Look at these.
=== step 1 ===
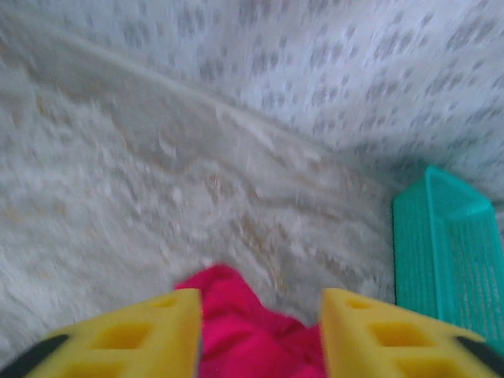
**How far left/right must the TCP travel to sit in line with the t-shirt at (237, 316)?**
1.0in to the left.

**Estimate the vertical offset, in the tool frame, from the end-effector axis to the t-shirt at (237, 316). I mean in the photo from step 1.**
Around 9.1in down, I think.

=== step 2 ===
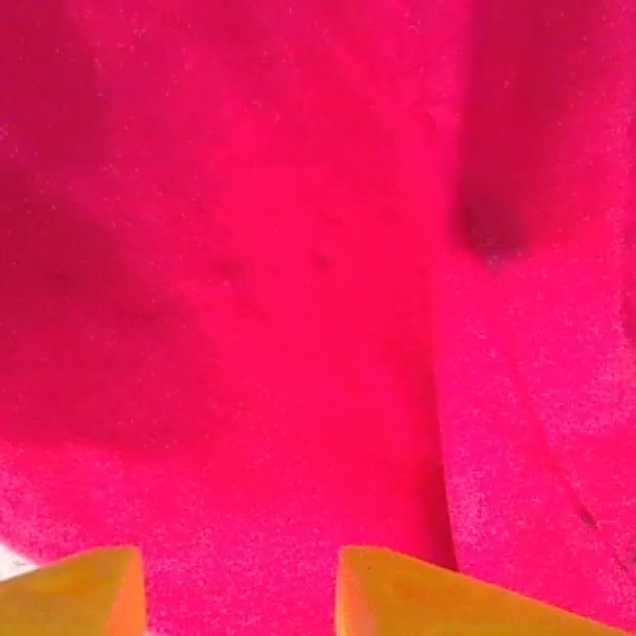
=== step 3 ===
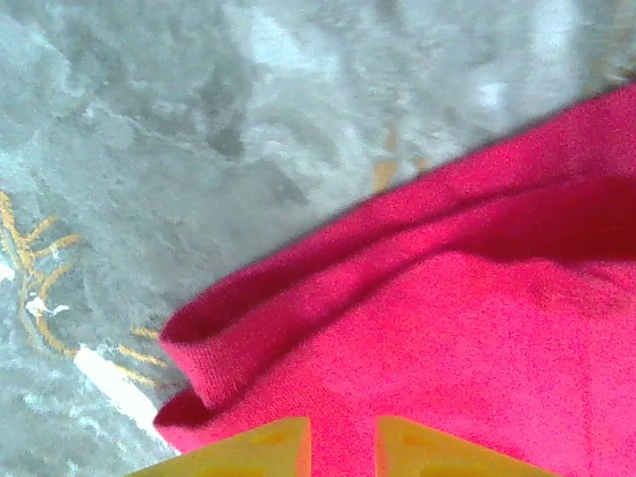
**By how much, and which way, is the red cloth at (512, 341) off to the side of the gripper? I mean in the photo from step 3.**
Approximately 2.0in to the right.

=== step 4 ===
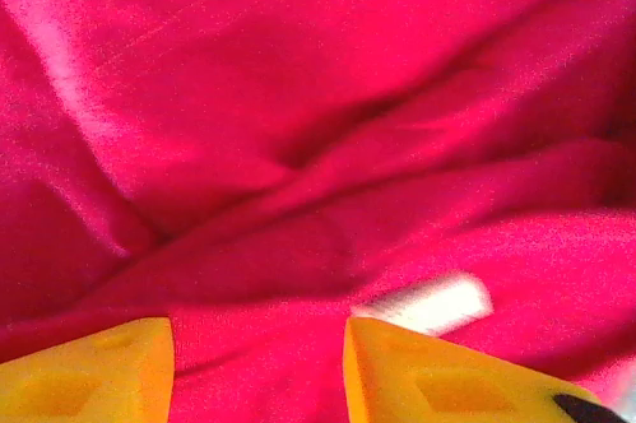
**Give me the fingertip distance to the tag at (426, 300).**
1.7in away.

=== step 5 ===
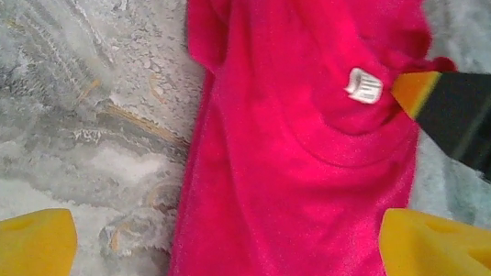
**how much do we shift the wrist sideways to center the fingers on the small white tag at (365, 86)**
Just about 3.5in to the right.

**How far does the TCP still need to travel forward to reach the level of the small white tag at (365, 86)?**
Around 5.6in forward.

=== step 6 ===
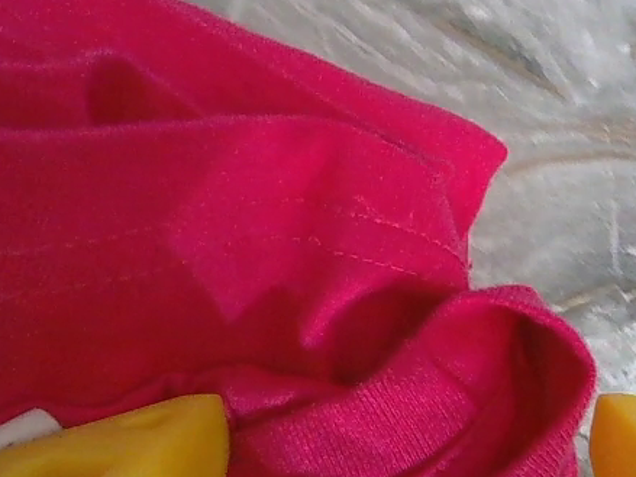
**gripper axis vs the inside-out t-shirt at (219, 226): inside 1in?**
no

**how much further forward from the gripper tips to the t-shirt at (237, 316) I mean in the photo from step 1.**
Approximately 8.1in.

